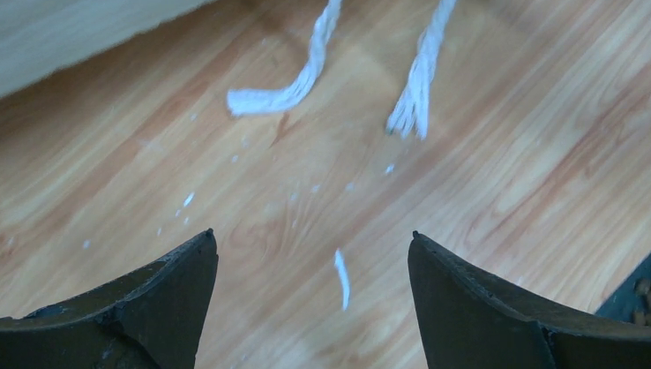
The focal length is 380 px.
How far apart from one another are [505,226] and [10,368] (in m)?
0.228

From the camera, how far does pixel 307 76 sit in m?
0.249

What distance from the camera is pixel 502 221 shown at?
0.224 metres

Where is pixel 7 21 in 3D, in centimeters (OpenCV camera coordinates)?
(-12.2, -6.2, 14.4)

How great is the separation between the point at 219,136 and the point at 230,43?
66 mm

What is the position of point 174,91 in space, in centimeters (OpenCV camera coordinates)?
(-10.1, -6.2, 25.3)

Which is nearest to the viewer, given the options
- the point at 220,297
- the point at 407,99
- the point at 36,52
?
the point at 36,52

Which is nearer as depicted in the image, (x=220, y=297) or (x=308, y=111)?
(x=220, y=297)

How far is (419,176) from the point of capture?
0.762 ft

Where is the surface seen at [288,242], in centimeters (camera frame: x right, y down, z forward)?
(-2.2, 3.5, 22.8)

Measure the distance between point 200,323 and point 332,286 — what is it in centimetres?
10.7

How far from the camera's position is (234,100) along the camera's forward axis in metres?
0.249

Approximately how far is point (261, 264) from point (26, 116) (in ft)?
0.635

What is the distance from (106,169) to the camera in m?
0.243

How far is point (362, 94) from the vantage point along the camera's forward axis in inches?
9.66

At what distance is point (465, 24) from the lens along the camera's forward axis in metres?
0.252

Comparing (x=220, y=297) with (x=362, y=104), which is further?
(x=362, y=104)

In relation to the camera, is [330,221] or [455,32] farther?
[455,32]

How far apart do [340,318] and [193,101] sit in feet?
0.544

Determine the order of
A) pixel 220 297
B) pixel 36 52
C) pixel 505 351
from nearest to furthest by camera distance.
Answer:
pixel 505 351 < pixel 36 52 < pixel 220 297

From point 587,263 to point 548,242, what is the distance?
0.024m

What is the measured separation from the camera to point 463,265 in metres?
0.111

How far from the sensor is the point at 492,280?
10.0 cm
